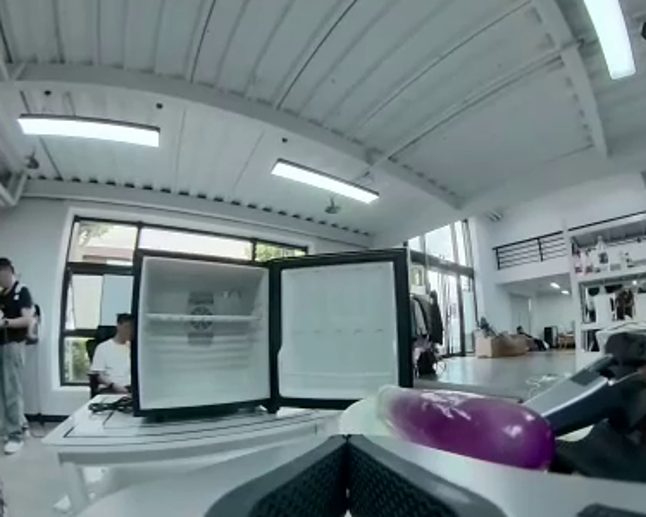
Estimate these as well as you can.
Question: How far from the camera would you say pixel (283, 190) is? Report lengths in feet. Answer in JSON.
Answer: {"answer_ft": 11.4}

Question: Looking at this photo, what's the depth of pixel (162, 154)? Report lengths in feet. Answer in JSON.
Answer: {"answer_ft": 8.6}

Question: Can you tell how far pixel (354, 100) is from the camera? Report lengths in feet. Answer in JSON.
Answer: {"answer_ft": 7.0}

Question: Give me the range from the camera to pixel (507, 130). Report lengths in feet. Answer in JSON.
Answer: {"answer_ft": 7.1}

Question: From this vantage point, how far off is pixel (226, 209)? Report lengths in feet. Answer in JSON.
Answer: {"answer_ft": 12.1}

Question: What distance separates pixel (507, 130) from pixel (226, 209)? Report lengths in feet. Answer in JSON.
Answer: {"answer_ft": 11.6}

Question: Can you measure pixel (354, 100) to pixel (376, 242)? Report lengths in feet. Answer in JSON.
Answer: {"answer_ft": 9.2}

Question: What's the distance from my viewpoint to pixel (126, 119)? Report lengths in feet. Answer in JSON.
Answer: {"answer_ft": 6.7}

